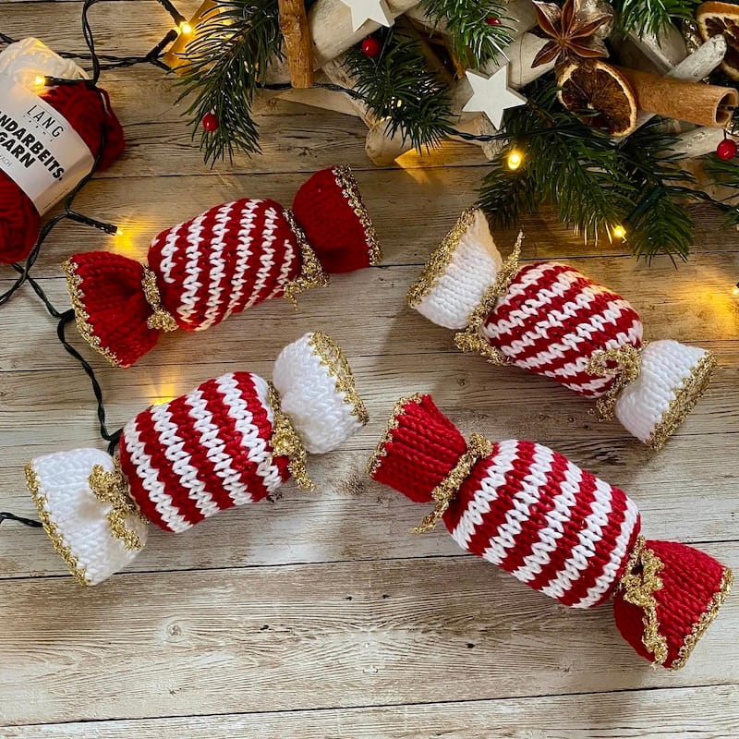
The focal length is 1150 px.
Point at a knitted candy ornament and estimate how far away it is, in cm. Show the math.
Position in the image: (551, 528)
Endpoints: (388, 431), (709, 623)
Size in the image = sqrt((709 - 388)^2 + (623 - 431)^2) = 374 px
True size ≈ 16.8 cm
Distance = focal length * true size / size in the image = 1150 * 16.8 / 374 = 51.7 cm
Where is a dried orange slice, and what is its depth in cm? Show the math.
Position in the image: (599, 96)
Endpoints: (562, 68), (636, 125)
Size in the image = sqrt((636 - 562)^2 + (125 - 68)^2) = 93 px
True size ≈ 4.0 cm
Distance = focal length * true size / size in the image = 1150 * 4.0 / 93 = 49.5 cm
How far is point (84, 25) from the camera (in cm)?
57.6
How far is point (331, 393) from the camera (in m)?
0.518
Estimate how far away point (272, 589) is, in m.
0.557
